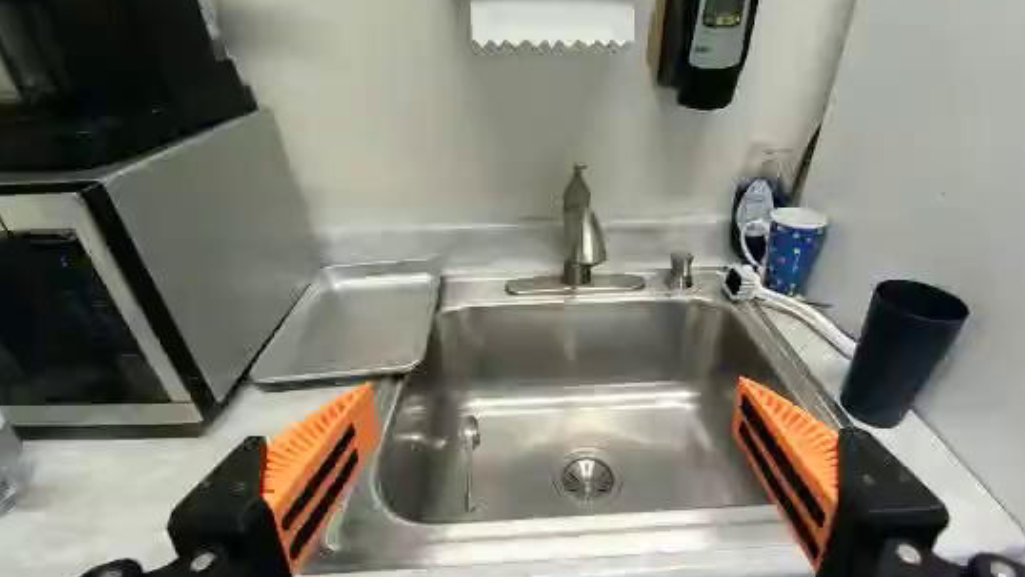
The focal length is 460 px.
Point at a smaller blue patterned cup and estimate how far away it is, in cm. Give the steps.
Location: (793, 231)
Edges: (762, 281), (793, 207)
Size in the image = √((793 − 762)² + (281 − 207)²) = 80 px
Actual size ≈ 13.5 cm
Depth = focal length × actual size ÷ size in the image = 460 × 13.5 ÷ 80 = 77.6 cm
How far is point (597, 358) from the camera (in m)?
0.86
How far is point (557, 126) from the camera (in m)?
0.81
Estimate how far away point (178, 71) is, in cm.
53.5
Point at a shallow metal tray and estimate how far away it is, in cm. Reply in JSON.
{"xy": [362, 320], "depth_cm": 75.5}
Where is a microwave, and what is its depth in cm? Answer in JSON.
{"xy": [111, 296], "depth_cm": 44.8}
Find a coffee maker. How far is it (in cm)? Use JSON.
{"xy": [73, 58], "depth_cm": 47.4}
